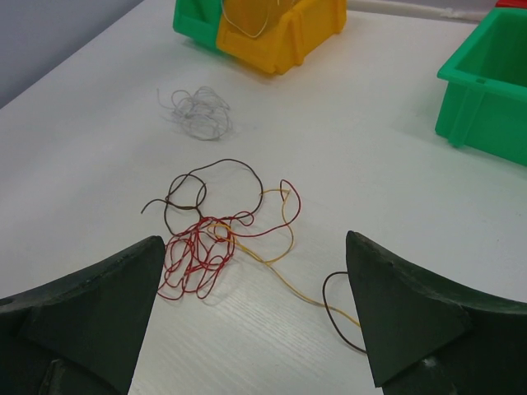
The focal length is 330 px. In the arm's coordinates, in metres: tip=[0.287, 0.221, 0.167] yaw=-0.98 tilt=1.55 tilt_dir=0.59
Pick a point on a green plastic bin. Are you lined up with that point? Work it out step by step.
Green plastic bin: pixel (483, 109)
Spot straight below the gripper: (298, 335)
Gap right in the picture ≈ 0.185 m
Gap up in the picture ≈ 0.160 m
Picture right, in the arm's axes = (cos(yaw), sin(yaw)) = (cos(-0.98), sin(-0.98)) = (0.557, -0.830)
Picture up, in the arm's axes = (-sin(yaw), cos(yaw)) = (0.830, 0.557)
Move = gap right × picture right + gap up × picture up = 0.185 × (0.557, -0.830) + 0.160 × (0.830, 0.557) = (0.236, -0.064) m
New position = tip + move = (0.287, 0.221) + (0.236, -0.064) = (0.523, 0.157) m
Length of the move = √(0.236² + (-0.064)²) = 0.245 m
Lined up (within 0.02 m)? 0.245 ≥ 0.02, so no
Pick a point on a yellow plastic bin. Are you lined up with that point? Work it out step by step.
Yellow plastic bin: pixel (305, 26)
Spot straight below the gripper: (298, 335)
Gap right in the picture ≈ 0.045 m
Gap up in the picture ≈ 0.363 m
Picture right, in the arm's axes = (cos(yaw), sin(yaw)) = (cos(-0.98), sin(-0.98)) = (0.557, -0.830)
Picture up, in the arm's axes = (-sin(yaw), cos(yaw)) = (0.830, 0.557)
Move = gap right × picture right + gap up × picture up = 0.045 × (0.557, -0.830) + 0.363 × (0.830, 0.557) = (0.326, 0.165) m
New position = tip + move = (0.287, 0.221) + (0.326, 0.165) = (0.613, 0.386) m
Length of the move = √(0.326² + 0.165²) = 0.365 m
Lined up (within 0.02 m)? 0.365 ≥ 0.02, so no
